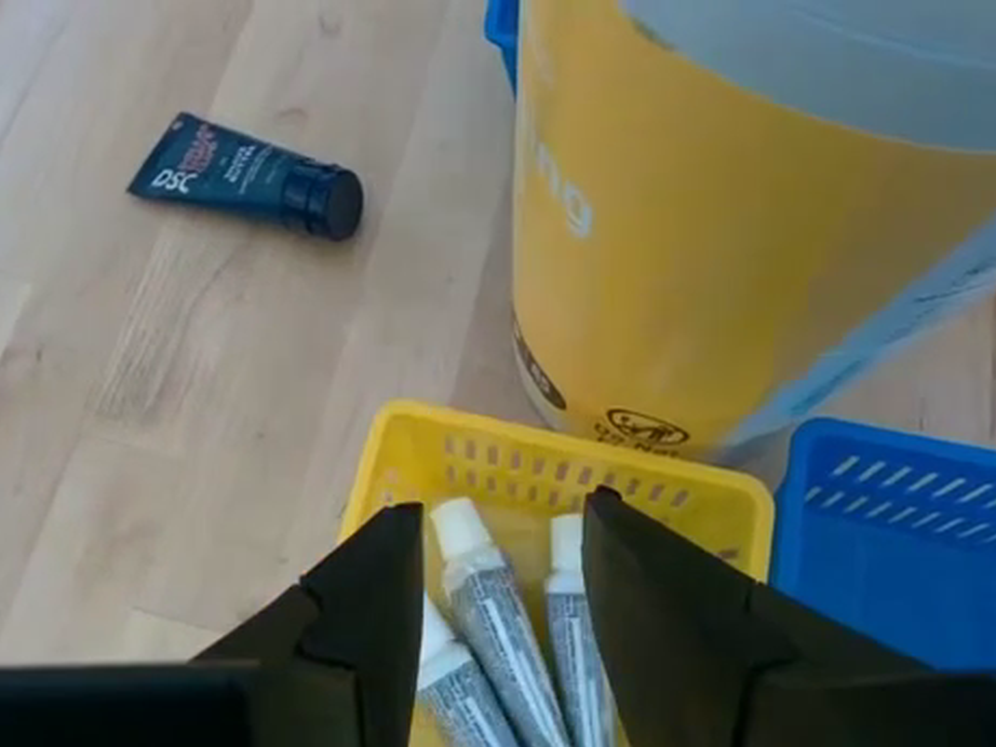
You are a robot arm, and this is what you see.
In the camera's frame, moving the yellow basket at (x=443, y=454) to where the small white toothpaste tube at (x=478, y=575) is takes 1.1cm to the right, 3.8cm down and 0.0cm back.
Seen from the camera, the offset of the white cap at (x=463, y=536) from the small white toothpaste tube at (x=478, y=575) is 0.4cm to the left, 1.1cm up and 0.7cm forward.
